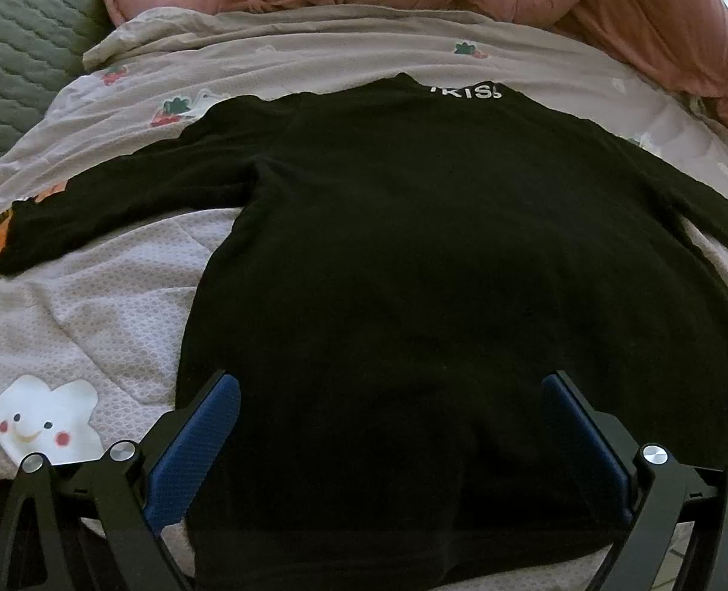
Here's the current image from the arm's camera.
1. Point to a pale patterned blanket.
(x=89, y=324)
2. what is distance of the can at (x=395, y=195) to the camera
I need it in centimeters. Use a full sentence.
I can't find the can in this picture.
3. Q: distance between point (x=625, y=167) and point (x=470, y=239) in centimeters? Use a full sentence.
The distance of point (x=625, y=167) from point (x=470, y=239) is about 24.8 centimeters.
